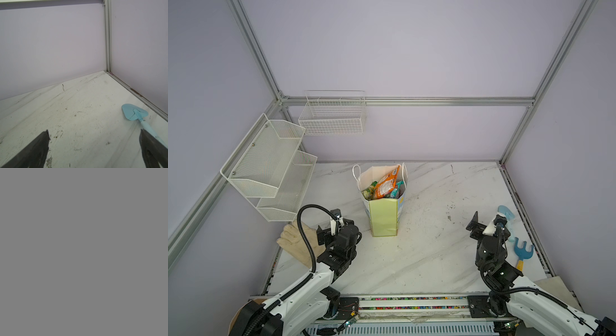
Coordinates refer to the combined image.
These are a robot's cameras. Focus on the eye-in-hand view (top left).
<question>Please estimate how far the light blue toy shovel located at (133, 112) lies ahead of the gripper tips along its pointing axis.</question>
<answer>16.6 centimeters forward.</answer>
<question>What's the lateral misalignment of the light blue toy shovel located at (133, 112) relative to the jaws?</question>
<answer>Just about 12.7 centimeters to the right.</answer>
